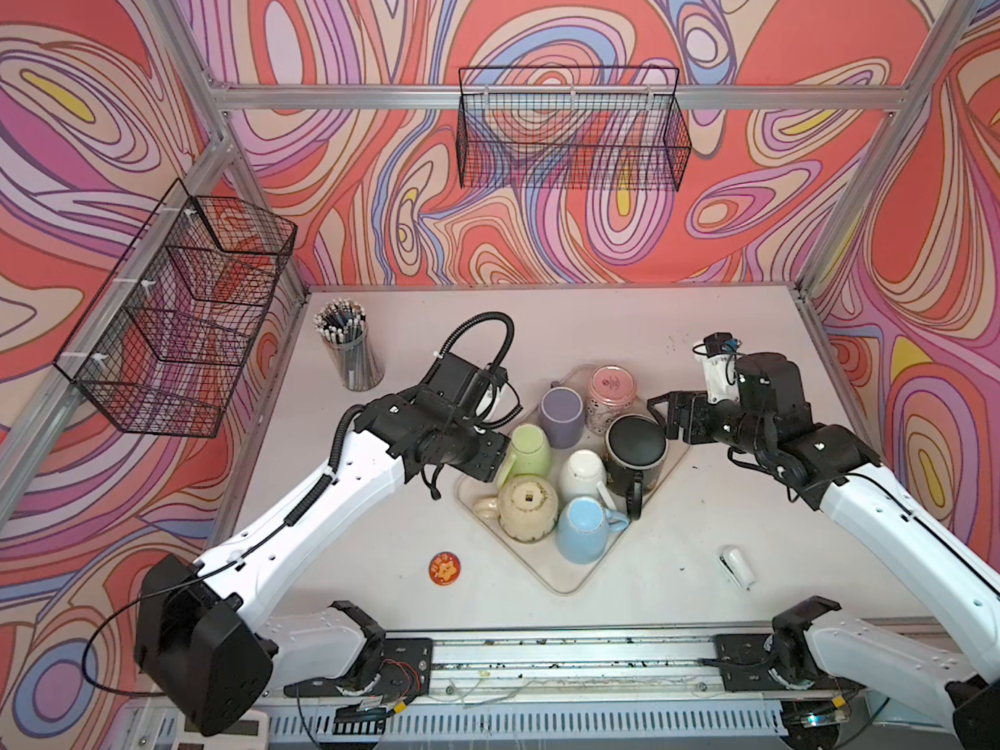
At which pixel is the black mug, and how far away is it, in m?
(633, 460), 0.826 m
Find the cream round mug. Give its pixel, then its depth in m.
(526, 507), 0.805 m
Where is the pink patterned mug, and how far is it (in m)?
(610, 389), 0.919 m
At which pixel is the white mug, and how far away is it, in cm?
(583, 473), 82.2 cm
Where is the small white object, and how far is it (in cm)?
(731, 557), 81.9 cm
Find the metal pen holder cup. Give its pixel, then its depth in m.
(358, 365), 1.008 m
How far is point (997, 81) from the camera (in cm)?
76.2
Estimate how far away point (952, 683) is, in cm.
47.4
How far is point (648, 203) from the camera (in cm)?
111.4
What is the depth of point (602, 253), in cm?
120.8
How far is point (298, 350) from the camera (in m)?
1.121
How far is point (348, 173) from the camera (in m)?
1.044
